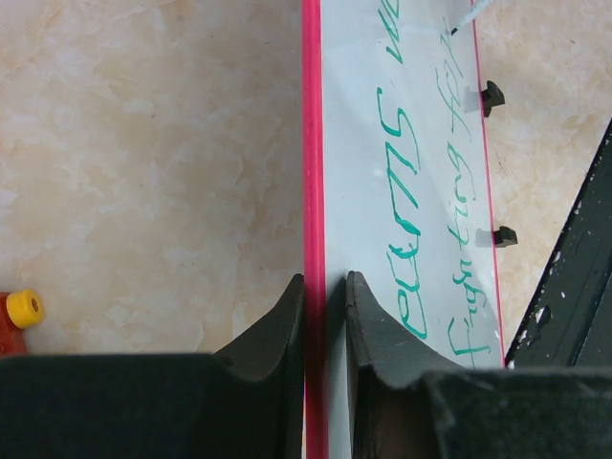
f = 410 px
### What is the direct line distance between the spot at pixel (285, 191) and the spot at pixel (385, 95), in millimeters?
roughly 192 millimeters

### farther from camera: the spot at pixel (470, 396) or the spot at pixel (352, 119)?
the spot at pixel (352, 119)

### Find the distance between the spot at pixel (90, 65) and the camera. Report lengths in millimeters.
roughly 368 millimeters

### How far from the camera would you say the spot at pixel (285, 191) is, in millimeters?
roughly 378 millimeters

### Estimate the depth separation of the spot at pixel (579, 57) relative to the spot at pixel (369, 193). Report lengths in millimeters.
roughly 298 millimeters

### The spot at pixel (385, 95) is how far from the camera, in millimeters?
roughly 197 millimeters

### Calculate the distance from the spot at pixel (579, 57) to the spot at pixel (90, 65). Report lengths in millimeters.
roughly 526 millimeters

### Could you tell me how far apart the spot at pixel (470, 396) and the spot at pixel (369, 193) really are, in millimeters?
roughly 141 millimeters

